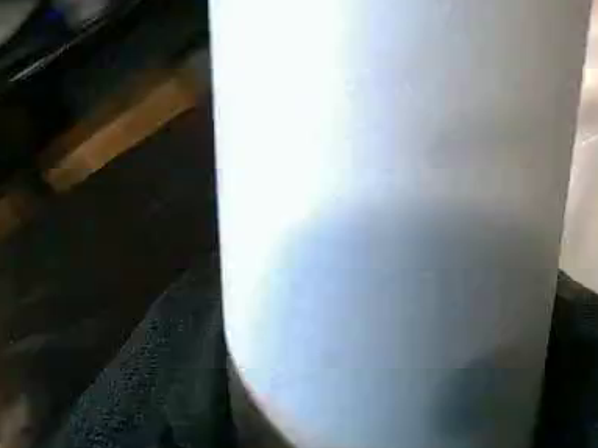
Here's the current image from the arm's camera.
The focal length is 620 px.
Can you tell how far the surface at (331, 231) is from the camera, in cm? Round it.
6
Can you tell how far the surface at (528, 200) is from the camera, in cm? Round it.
6
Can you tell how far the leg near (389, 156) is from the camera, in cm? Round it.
6
